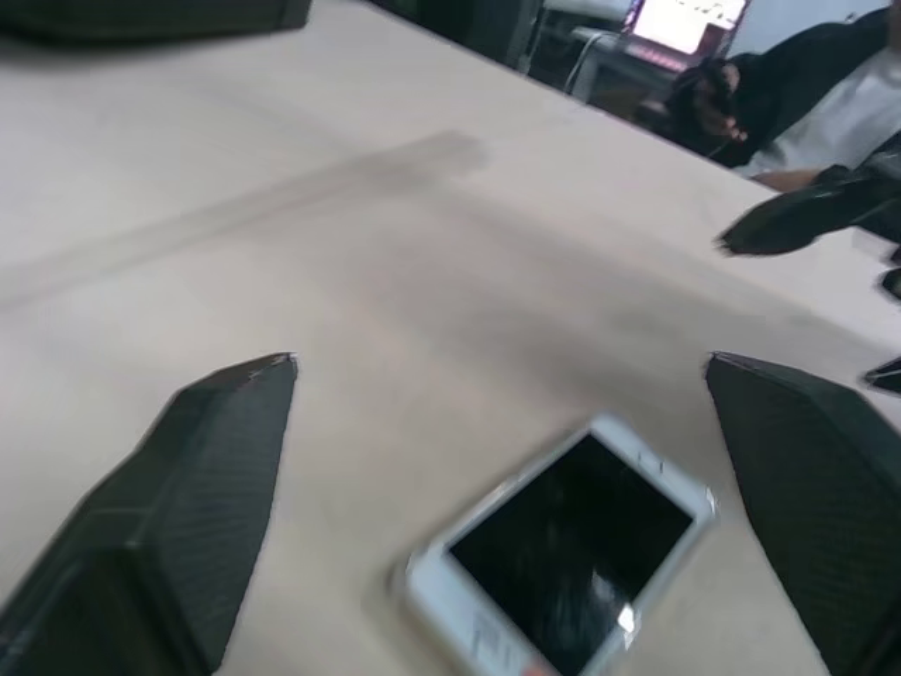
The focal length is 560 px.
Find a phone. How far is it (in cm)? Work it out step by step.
Location: (565, 556)
Edges: (505, 480), (633, 638)
Span in pixels = sqrt((633 - 505)^2 + (638 - 480)^2) = 203 px
Actual span ≈ 6.2 cm
Depth = focal length * actual span / span in pixels = 560 * 6.2 / 203 = 17.1 cm
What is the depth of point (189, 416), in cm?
6.9
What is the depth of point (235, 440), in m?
0.073
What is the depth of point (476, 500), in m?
0.190
